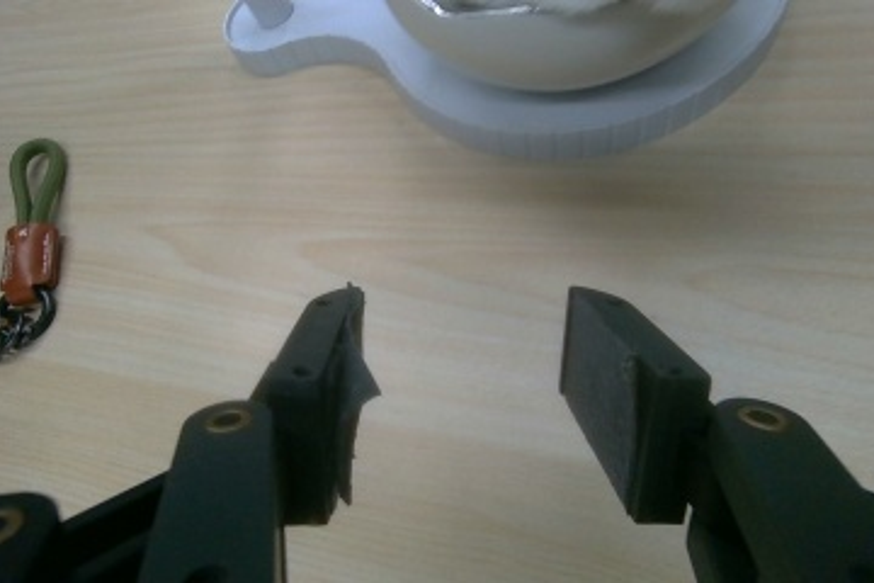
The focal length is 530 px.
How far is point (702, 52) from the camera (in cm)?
18.8
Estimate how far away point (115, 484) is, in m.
0.197
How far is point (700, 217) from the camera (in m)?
0.179
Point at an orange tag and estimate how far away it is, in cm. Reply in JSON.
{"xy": [32, 239], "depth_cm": 24.7}
